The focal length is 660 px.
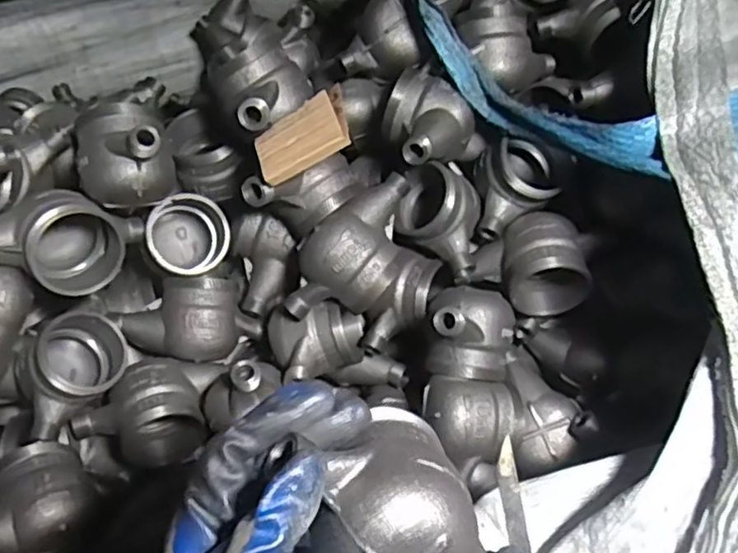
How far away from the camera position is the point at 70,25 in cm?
102.4

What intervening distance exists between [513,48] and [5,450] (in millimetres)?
627

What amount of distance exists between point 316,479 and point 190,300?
1.282 feet

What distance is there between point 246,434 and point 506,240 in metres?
0.403

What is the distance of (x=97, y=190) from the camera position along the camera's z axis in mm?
576

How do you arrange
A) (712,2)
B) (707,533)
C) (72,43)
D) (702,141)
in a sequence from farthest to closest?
(72,43) → (712,2) → (702,141) → (707,533)

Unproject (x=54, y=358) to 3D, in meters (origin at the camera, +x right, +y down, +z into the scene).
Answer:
(-0.311, 0.081, 0.649)

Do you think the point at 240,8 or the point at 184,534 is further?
the point at 240,8

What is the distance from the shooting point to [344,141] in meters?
0.518

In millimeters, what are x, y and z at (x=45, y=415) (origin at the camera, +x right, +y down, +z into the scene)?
(-290, 125, 588)

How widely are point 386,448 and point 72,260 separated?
16.23 inches

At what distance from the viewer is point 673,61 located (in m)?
0.533

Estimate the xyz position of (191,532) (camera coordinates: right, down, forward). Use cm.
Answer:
(-7.8, 11.3, 28.9)

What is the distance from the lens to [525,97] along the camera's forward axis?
72.1 cm

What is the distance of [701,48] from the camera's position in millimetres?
533

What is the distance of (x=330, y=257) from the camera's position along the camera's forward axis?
0.575 m

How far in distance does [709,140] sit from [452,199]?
0.221 metres

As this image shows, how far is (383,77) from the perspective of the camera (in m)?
0.704

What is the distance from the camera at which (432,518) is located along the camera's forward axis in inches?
11.64

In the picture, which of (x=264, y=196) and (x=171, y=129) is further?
(x=171, y=129)

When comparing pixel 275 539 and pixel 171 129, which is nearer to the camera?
pixel 275 539

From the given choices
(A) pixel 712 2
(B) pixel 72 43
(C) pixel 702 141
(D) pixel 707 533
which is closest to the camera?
(D) pixel 707 533

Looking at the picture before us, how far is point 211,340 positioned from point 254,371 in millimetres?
84
